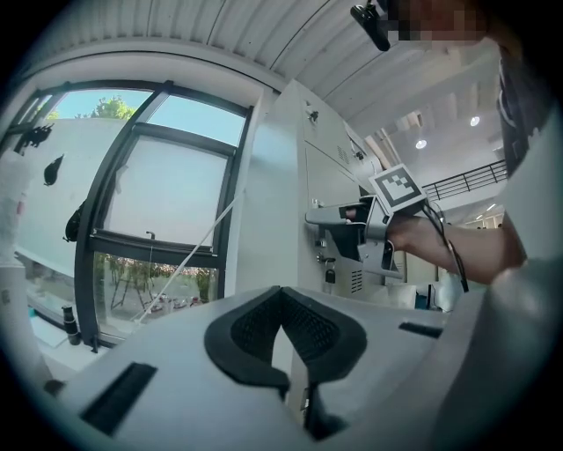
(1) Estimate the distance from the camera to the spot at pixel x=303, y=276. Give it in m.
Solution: 0.246m.
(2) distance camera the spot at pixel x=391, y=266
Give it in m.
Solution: 0.154m.
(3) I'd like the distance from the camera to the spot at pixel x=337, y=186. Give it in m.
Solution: 0.386m.
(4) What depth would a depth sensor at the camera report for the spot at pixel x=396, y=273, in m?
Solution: 0.146m.
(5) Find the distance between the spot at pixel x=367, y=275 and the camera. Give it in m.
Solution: 0.397m.
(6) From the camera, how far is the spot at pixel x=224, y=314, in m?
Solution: 0.063m.
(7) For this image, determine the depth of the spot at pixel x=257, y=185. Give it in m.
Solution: 0.511m.
